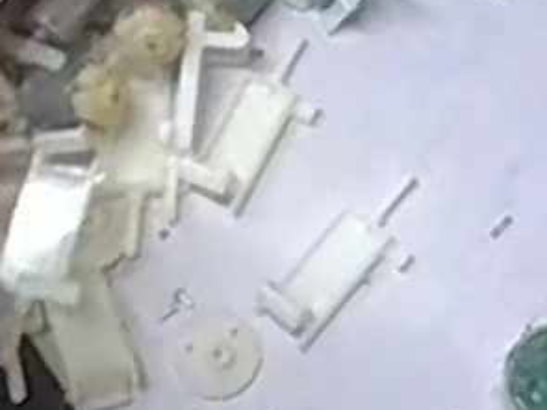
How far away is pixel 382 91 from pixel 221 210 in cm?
6.0

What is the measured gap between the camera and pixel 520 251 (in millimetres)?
367

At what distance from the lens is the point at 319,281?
363 mm

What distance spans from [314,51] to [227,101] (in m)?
0.030

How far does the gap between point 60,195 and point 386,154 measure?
0.095 metres

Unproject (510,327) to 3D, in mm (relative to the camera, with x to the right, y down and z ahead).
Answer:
(67, 35, 361)

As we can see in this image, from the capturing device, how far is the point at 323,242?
1.209 ft

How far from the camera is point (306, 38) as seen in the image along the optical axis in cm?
38.7

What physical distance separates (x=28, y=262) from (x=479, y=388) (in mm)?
129

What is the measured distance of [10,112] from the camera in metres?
0.369

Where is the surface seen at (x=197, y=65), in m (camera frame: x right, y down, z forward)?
(-0.022, -0.040, 0.369)

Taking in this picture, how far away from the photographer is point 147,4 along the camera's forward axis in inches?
14.10

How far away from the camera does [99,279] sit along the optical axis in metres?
0.359

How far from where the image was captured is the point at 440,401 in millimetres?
355

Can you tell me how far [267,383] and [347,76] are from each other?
0.310 ft

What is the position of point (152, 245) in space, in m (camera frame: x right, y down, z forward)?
(-0.034, 0.012, 0.370)

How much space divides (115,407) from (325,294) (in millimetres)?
65

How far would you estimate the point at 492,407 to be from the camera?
0.353 meters
